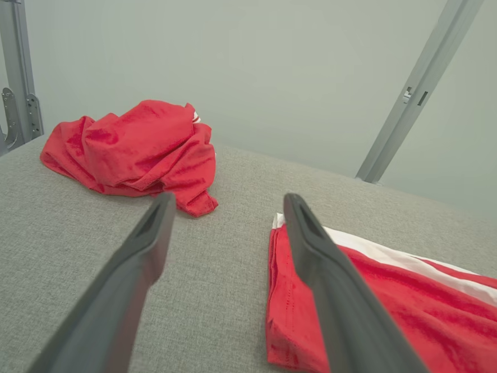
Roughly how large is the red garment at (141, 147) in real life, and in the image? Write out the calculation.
True size ≈ 19.5 cm
Opposite edges: (57, 126), (214, 166)
Apparent size = √((214 − 57)² + (166 − 126)²) = 162 px
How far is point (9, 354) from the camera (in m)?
0.162
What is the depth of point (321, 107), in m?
0.687
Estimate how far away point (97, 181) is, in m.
0.272
